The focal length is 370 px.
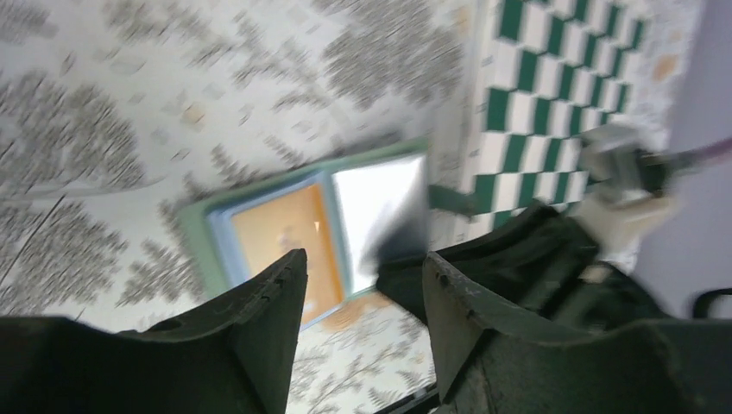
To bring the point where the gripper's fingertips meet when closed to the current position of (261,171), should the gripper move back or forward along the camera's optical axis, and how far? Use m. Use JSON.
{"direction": "forward", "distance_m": 0.057}

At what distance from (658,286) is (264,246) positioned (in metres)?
0.748

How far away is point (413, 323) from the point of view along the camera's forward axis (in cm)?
32.0

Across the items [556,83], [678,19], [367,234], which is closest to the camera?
[367,234]

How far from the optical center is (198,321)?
0.075 meters

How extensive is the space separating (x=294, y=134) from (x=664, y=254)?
0.725 meters

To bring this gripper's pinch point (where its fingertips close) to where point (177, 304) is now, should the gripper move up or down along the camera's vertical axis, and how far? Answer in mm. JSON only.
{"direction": "down", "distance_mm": 31}

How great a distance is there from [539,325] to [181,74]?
0.179 meters

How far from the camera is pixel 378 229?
10.40 inches

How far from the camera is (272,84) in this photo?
199 millimetres

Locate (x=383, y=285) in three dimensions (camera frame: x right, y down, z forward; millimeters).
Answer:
(10, 49, 244)

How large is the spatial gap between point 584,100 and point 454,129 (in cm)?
21.6

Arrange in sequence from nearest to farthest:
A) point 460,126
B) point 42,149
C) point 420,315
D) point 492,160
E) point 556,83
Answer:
point 42,149 < point 420,315 < point 460,126 < point 492,160 < point 556,83

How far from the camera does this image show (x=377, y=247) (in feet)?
0.877

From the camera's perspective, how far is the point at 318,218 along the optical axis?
22.5 cm

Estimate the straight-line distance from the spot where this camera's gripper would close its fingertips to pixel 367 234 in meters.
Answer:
0.109

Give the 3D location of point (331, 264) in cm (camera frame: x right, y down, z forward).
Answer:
(-2.4, 3.4, 23.8)

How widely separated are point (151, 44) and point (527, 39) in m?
0.294

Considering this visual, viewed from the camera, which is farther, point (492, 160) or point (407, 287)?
point (492, 160)

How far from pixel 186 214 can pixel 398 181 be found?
0.139 metres

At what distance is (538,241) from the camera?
8.24 inches

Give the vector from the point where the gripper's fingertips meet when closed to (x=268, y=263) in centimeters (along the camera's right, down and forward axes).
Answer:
(-5.5, 1.1, 6.4)

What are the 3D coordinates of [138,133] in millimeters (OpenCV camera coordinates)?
(-104, -35, 167)

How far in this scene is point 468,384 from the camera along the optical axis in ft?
0.273

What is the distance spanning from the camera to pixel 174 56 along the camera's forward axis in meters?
0.169

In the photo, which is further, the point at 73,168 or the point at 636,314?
the point at 636,314
